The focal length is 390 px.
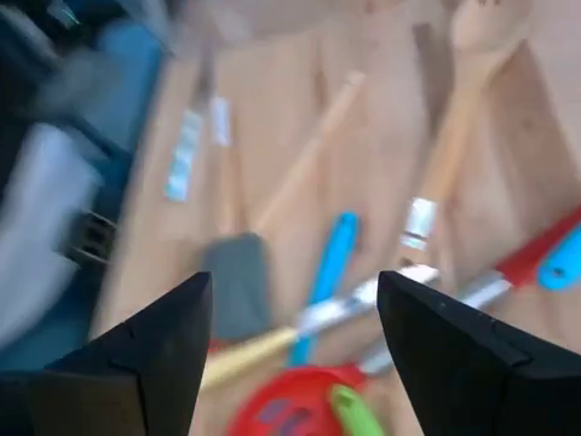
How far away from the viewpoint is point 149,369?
59mm

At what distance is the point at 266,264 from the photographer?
33.3 centimetres

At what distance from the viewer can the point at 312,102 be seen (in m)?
0.399

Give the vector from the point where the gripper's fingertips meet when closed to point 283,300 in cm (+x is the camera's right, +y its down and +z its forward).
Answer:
(-0.9, 4.7, 20.3)

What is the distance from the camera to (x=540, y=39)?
0.341 meters

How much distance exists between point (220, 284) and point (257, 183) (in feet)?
0.359

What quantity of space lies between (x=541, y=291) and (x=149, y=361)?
0.267 metres

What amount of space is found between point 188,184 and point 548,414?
385 mm

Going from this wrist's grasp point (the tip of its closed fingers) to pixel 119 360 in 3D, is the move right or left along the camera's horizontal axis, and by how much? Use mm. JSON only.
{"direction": "left", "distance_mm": 29}

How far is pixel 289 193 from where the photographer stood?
35.6 centimetres

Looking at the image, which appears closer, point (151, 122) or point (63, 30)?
point (151, 122)

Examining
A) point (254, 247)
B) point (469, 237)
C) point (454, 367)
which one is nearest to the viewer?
point (454, 367)

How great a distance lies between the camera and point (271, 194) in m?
0.359

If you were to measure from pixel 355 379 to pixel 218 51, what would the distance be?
16.53 inches

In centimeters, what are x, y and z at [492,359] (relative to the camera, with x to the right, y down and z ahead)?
(3.2, 2.2, 6.4)

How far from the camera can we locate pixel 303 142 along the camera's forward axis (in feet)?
1.244

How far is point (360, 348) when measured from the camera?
277 mm

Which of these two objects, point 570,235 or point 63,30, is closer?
point 570,235

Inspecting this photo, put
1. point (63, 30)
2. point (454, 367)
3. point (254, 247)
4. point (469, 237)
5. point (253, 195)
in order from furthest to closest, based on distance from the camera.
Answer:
1. point (63, 30)
2. point (253, 195)
3. point (254, 247)
4. point (469, 237)
5. point (454, 367)

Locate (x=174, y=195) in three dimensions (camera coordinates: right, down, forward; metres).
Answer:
(-0.121, -0.024, 0.403)

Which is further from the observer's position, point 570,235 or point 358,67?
point 358,67

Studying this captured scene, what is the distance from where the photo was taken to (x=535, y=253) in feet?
0.821

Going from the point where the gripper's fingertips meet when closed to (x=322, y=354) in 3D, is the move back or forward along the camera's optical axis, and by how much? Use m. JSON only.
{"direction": "forward", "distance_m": 0.174}

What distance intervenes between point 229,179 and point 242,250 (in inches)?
3.69

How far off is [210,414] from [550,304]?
0.798 ft

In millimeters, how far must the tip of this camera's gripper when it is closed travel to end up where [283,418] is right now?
170

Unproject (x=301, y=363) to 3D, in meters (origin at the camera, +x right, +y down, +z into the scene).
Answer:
(0.008, 0.104, 0.280)
